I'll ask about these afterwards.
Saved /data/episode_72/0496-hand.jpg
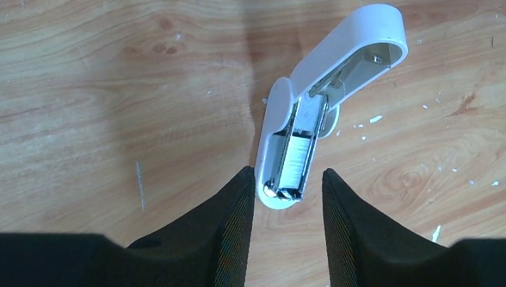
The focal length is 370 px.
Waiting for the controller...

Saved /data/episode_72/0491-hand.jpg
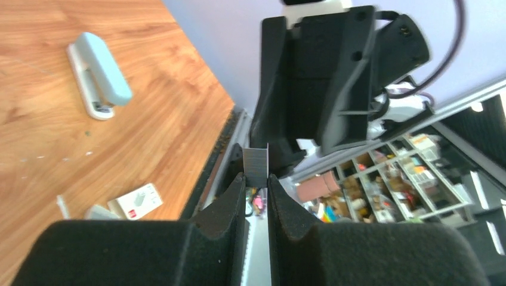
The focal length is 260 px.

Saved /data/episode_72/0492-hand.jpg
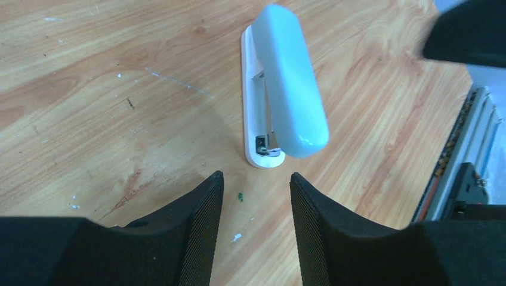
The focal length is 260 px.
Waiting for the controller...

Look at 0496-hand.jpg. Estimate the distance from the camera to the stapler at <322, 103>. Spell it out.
Seventeen centimetres.
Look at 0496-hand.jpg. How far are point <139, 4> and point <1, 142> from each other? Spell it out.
Eight centimetres.
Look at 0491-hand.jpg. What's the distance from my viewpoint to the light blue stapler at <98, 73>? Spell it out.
Twenty-nine centimetres.
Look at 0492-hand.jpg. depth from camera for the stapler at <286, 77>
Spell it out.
Fifteen centimetres.
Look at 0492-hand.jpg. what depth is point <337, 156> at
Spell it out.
Twenty-three centimetres.
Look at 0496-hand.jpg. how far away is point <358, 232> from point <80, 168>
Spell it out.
Thirteen centimetres.
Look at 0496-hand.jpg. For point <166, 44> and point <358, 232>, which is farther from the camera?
Point <166, 44>.
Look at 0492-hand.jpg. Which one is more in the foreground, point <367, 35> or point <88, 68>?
Point <88, 68>.
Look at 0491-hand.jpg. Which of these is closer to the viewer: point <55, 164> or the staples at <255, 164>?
The staples at <255, 164>.
